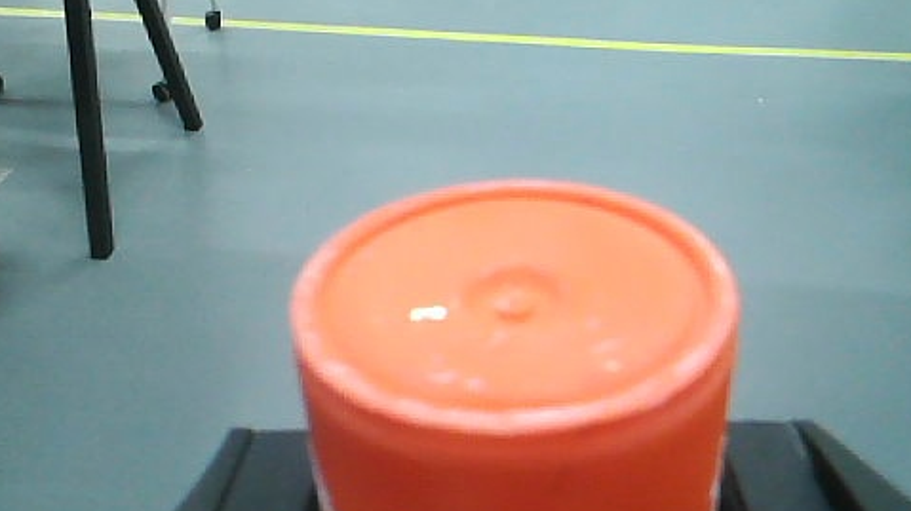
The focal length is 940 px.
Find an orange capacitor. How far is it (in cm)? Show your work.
Pixel: (516, 346)
Edges: (312, 449), (721, 449)
Apparent size = 721 - 312 = 409 px
Physical size ≈ 3.6 cm
Distance = focal length · physical size / apparent size = 940 · 3.6 / 409 = 8.3 cm
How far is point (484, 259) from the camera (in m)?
0.091
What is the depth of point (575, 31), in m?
2.924
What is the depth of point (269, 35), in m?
2.868
